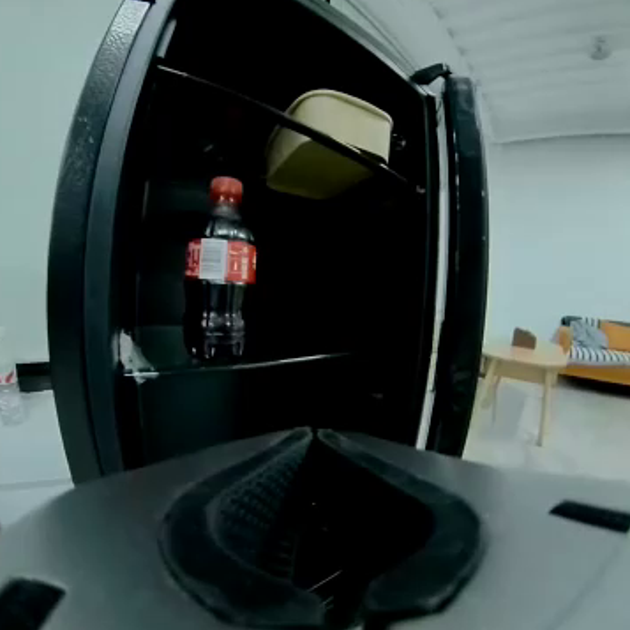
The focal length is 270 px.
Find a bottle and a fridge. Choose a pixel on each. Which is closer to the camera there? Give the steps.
Bottle: at (219, 258), depth: about 21.1 cm
Fridge: at (315, 359), depth: about 27.5 cm
Depths: 21.1 < 27.5
Closer to the camera: bottle
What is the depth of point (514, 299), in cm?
273.0
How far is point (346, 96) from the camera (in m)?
0.223
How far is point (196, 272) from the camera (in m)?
0.211
